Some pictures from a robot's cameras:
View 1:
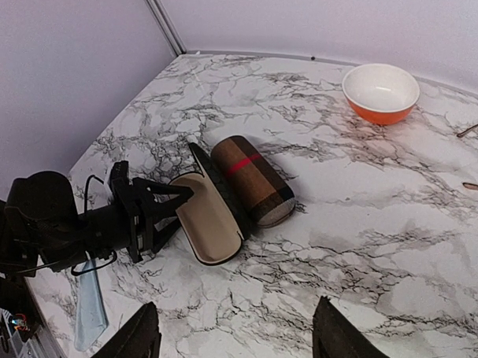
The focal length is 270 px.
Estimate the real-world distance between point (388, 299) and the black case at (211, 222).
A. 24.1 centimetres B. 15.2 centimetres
A. 24.1 centimetres
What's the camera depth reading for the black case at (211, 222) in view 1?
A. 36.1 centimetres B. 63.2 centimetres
A. 36.1 centimetres
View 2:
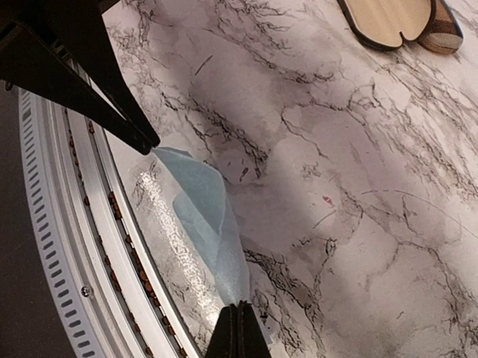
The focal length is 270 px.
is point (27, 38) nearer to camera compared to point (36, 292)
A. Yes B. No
A. Yes
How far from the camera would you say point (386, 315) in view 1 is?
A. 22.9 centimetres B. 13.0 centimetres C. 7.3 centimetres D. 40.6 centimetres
A. 22.9 centimetres
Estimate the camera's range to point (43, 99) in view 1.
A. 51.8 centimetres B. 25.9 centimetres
A. 51.8 centimetres
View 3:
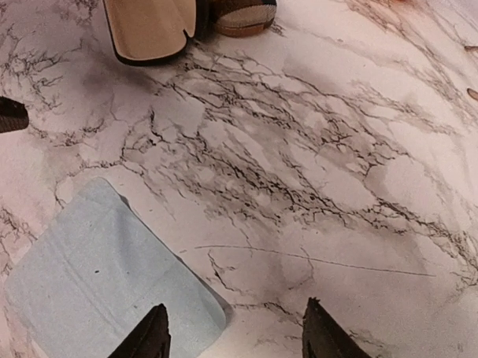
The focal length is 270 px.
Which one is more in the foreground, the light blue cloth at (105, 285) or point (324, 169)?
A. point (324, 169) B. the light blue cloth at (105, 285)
B. the light blue cloth at (105, 285)
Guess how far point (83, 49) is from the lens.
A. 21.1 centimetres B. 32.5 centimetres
A. 21.1 centimetres
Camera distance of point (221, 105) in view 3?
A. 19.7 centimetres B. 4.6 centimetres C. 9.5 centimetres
A. 19.7 centimetres
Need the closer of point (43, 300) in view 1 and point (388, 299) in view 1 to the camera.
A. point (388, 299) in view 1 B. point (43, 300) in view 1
A. point (388, 299) in view 1
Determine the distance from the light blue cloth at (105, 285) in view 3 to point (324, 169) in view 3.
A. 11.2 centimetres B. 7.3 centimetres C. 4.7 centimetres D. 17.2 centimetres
D. 17.2 centimetres
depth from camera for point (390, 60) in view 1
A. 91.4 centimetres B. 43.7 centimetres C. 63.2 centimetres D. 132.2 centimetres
B. 43.7 centimetres
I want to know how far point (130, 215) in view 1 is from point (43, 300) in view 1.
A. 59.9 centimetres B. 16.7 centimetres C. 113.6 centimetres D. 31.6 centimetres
D. 31.6 centimetres
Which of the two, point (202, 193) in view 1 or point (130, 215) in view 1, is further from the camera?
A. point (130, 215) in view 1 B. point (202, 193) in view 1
B. point (202, 193) in view 1
